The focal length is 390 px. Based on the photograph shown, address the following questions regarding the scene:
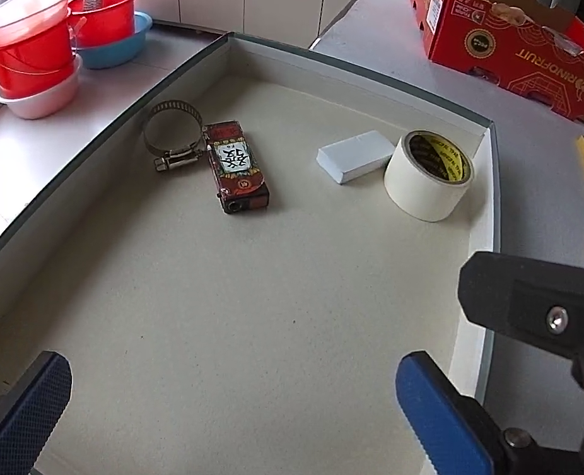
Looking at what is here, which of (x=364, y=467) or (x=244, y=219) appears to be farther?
(x=244, y=219)

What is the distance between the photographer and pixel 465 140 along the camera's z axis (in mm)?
257

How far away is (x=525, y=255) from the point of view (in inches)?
8.68

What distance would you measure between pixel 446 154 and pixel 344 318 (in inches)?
4.81

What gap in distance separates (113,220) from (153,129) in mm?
63

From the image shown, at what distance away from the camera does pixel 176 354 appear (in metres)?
0.149

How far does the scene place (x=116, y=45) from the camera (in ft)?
3.834

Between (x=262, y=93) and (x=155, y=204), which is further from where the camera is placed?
(x=262, y=93)

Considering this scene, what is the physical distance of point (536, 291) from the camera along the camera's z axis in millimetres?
69

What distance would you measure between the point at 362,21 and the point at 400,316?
36.8 cm

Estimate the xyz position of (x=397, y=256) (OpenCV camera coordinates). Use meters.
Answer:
(0.055, 0.010, 0.197)

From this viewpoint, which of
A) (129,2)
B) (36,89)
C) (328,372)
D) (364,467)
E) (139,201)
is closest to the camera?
(364,467)

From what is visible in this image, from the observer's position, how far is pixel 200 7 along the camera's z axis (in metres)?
1.266

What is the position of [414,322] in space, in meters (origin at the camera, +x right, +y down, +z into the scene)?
(0.059, 0.039, 0.176)

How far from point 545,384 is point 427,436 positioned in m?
0.135

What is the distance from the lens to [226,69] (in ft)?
0.895

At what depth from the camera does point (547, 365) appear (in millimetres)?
175

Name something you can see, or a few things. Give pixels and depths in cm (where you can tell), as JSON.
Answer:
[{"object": "metal clamp ring", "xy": [170, 129]}, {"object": "tray", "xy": [484, 217], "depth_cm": 20.1}, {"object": "white block", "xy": [356, 154], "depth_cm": 22.2}, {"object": "dark red tin", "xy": [235, 166], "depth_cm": 20.1}]
